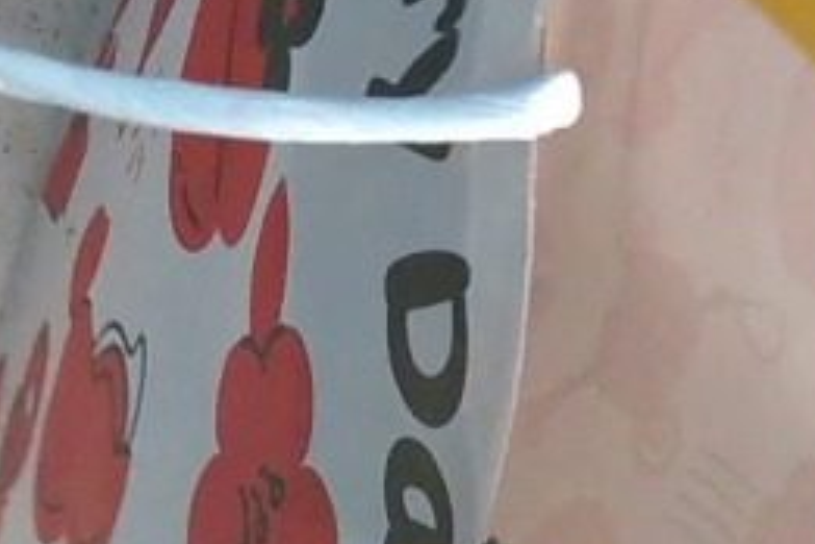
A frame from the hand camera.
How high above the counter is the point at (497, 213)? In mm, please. around 261 mm
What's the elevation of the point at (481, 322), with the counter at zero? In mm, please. around 260 mm
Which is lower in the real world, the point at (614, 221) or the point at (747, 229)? the point at (614, 221)
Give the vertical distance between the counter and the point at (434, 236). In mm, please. around 251 mm
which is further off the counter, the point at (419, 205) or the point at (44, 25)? the point at (419, 205)
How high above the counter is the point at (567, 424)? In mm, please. around 92 mm
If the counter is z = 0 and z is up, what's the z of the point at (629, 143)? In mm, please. around 102 mm
